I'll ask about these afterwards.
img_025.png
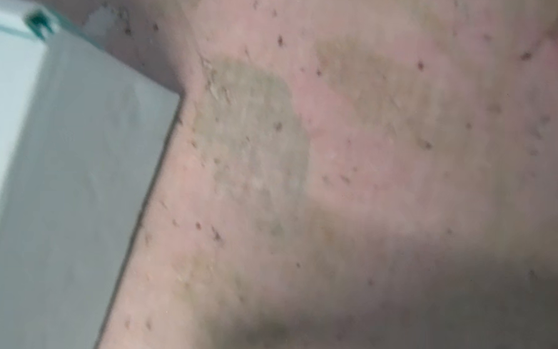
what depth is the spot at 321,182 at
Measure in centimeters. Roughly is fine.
11
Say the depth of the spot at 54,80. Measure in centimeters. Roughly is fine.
9
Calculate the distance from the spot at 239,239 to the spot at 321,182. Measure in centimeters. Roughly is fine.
3
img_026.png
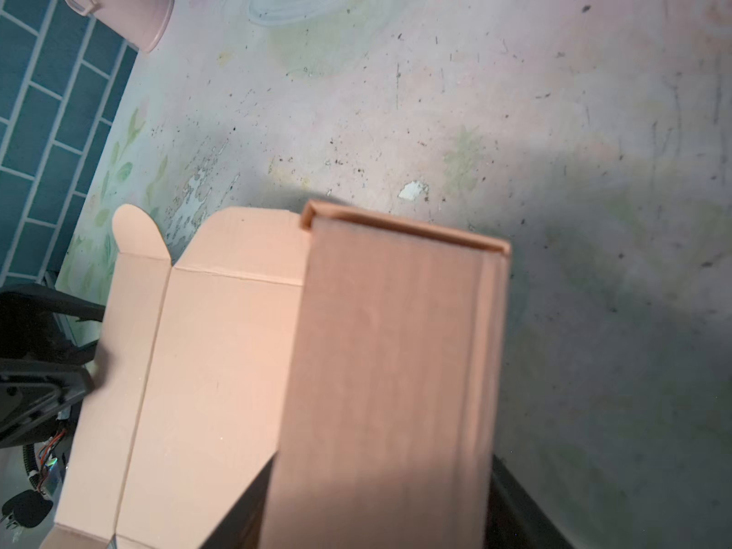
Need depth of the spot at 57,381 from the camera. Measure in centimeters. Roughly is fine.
17
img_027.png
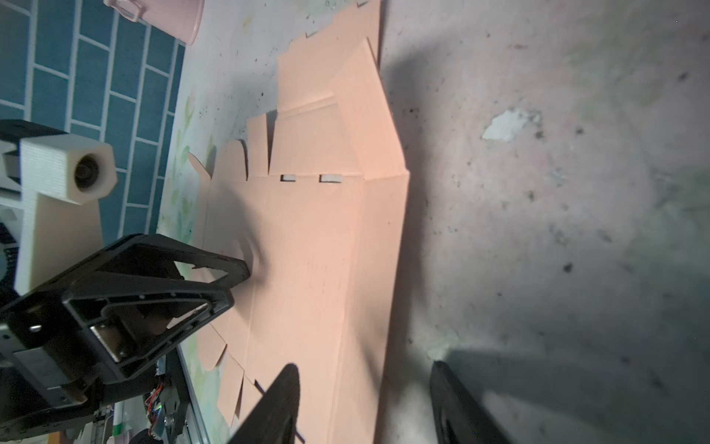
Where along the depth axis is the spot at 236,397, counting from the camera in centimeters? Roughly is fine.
21
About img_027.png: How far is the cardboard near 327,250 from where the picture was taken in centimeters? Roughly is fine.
14
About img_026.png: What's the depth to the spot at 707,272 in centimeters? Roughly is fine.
10
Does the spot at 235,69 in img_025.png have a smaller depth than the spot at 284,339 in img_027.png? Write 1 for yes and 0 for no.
1
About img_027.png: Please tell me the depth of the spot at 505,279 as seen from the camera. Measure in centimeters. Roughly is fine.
9
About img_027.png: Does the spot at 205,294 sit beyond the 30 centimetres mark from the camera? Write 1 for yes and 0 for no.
0
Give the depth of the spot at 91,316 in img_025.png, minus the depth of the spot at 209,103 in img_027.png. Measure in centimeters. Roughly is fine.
-21
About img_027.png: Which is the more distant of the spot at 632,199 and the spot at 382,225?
spot at 382,225
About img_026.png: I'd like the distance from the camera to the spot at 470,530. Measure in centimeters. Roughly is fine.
6
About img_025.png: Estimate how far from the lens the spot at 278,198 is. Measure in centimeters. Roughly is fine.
12
